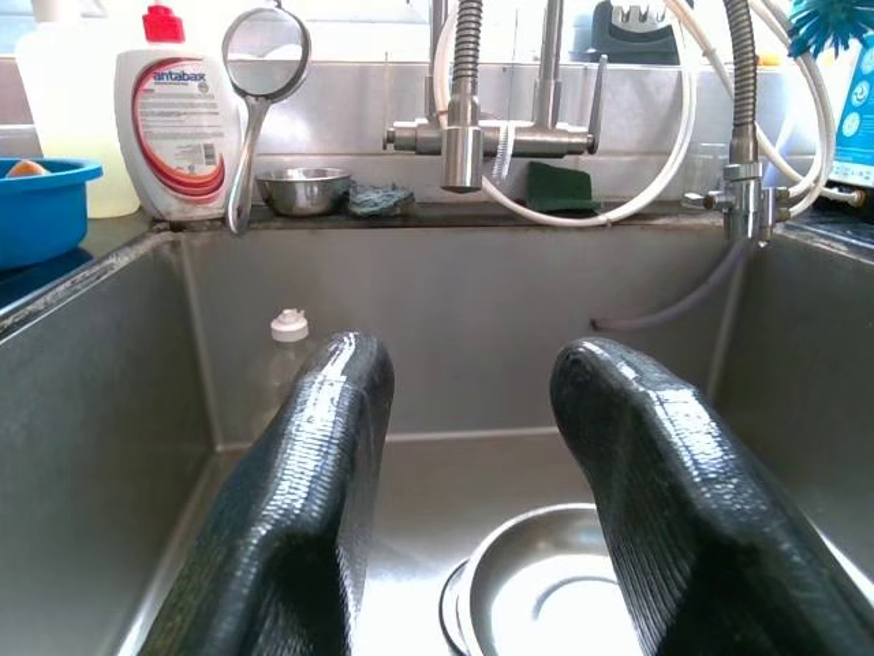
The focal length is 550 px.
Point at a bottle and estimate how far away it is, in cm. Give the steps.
Location: (178, 115)
Opposite edges: (116, 118), (237, 103)
Apparent size = √((237 - 116)² + (118 - 103)²) = 122 px
Real size ≈ 9.1 cm
Depth = focal length × real size / apparent size = 550 × 9.1 / 122 = 41.0 cm
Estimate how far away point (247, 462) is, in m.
0.063
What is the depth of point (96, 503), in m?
0.320
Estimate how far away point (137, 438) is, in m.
0.373
